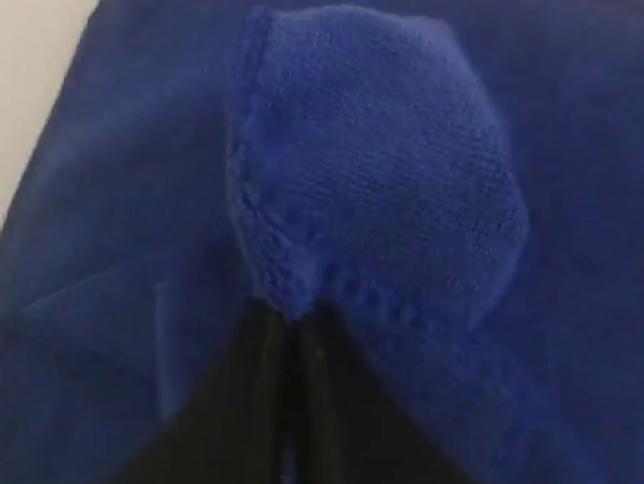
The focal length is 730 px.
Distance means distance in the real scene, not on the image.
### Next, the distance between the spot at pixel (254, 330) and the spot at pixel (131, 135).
The distance is about 0.136 metres.

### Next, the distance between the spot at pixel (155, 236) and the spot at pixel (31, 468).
The distance is about 0.081 metres.

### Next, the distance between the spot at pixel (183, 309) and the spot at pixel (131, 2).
The distance is about 0.102 metres.

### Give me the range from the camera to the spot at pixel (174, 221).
The spot at pixel (174, 221) sits about 0.215 metres away.

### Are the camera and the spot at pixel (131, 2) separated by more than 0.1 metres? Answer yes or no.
Yes

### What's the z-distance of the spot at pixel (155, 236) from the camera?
Maybe 0.217 metres.

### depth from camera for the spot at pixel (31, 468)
It's about 0.230 metres away.

